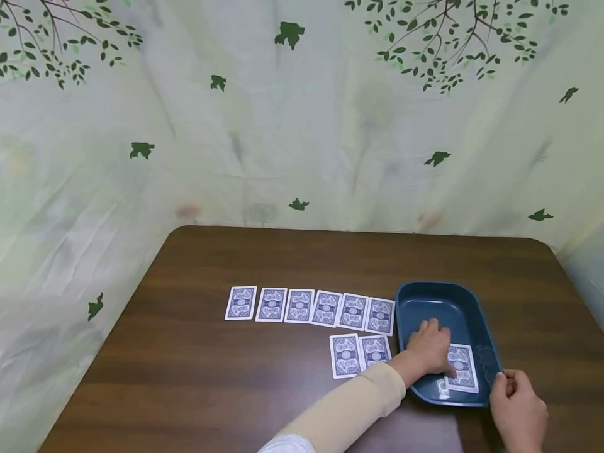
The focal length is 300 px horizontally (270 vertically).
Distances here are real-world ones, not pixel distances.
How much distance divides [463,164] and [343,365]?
51.9 centimetres

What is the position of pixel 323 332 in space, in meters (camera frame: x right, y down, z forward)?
(0.045, 0.239, 0.611)

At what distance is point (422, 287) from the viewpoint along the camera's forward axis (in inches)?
22.79

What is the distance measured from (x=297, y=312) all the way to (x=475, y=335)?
35.8cm

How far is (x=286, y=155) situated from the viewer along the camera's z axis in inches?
25.27

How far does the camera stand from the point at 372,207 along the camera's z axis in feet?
2.412

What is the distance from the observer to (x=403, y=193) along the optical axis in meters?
0.687

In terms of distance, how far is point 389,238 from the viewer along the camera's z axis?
31.56 inches

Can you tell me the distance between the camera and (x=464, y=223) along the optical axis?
753 millimetres

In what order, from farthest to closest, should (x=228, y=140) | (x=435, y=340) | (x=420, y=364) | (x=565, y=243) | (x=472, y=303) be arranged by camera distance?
(x=565, y=243)
(x=228, y=140)
(x=472, y=303)
(x=435, y=340)
(x=420, y=364)

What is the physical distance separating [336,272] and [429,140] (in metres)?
0.385

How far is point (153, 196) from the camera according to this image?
734mm

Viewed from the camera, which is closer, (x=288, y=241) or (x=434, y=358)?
(x=434, y=358)

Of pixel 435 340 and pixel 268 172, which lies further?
pixel 268 172

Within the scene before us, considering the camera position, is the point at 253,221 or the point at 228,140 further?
the point at 253,221

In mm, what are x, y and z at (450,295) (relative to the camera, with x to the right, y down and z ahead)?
(295, 154, 574)

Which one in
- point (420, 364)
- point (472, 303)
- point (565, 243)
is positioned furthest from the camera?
point (565, 243)

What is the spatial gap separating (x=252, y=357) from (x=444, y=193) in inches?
22.41

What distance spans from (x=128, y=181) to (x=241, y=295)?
0.351 m

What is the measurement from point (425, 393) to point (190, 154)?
67.3 cm

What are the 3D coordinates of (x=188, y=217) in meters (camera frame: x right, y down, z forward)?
(-0.296, -0.026, 0.832)

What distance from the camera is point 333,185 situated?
2.277 ft

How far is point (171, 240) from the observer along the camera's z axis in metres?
0.847
